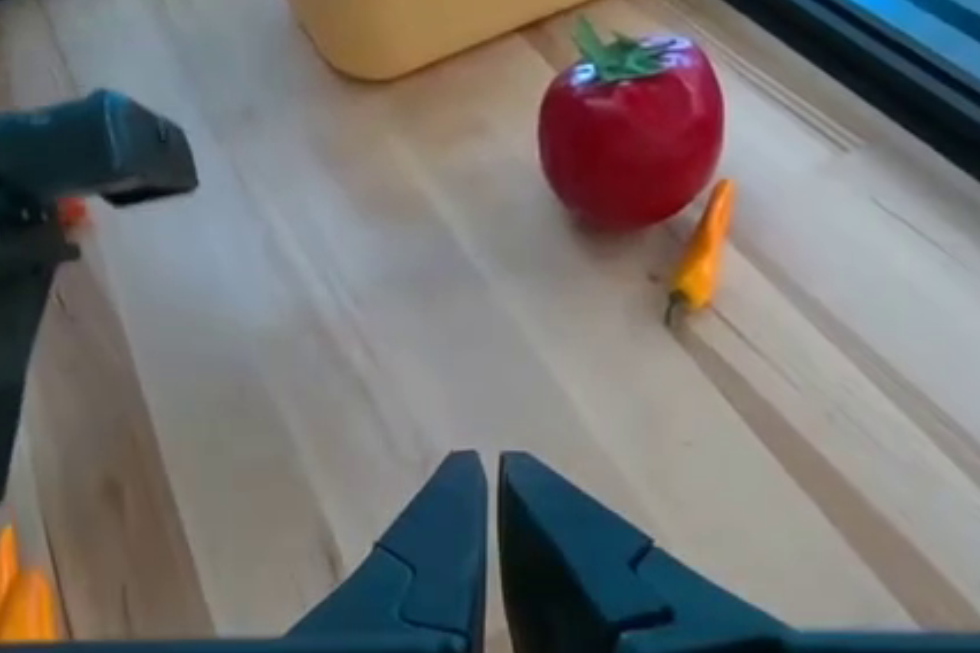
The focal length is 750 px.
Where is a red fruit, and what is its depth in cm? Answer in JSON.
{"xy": [633, 102], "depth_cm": 24.3}
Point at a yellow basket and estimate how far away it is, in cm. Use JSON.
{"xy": [399, 1], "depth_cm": 31.6}
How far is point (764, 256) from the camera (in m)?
0.275
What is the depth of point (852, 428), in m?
0.235
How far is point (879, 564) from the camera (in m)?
0.212
